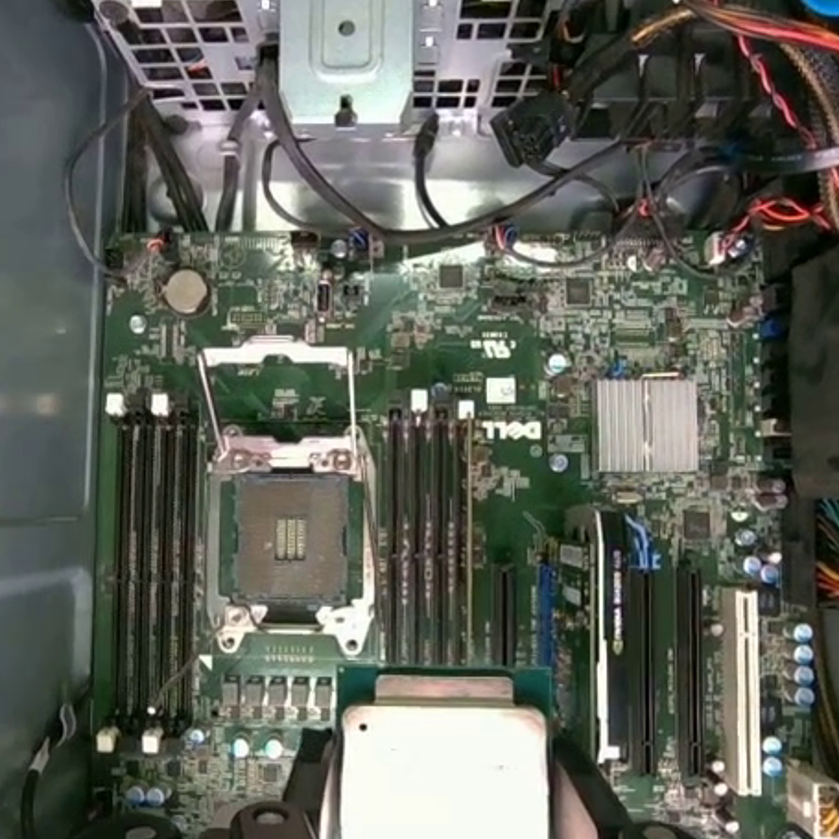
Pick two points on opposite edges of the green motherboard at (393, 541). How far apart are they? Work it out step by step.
Actual size ~ 30.4 cm
Endpoints: (101, 535), (775, 551)
Size in pixels = sqrt((775 - 101)**2 + (551 - 535)**2) = 674 px
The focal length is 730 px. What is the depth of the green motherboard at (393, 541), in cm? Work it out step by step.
Distance from the camera = focal length * actual size / size in pixels = 730 * 30.4 / 674 = 32.9 cm
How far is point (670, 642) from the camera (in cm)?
32.2
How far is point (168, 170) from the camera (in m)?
0.357
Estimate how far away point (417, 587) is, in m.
0.326
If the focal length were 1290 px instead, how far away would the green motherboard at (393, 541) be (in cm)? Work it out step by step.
Distance from the camera = focal length * actual size / size in pixels = 1290 * 30.4 / 674 = 58.2 cm
